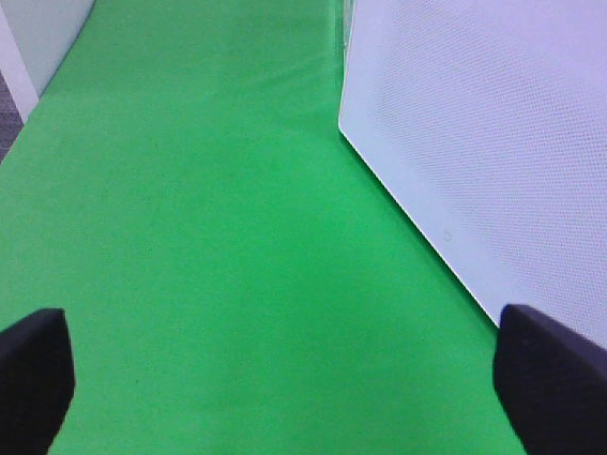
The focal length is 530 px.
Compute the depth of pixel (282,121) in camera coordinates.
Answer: About 58 centimetres.
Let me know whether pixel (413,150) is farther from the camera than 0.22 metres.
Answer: Yes
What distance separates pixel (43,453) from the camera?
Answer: About 11 centimetres.
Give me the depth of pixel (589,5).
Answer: Depth: 26 centimetres.
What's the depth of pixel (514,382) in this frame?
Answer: Somewhere near 12 centimetres.
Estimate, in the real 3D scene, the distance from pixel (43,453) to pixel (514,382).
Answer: Around 10 centimetres, point to point.
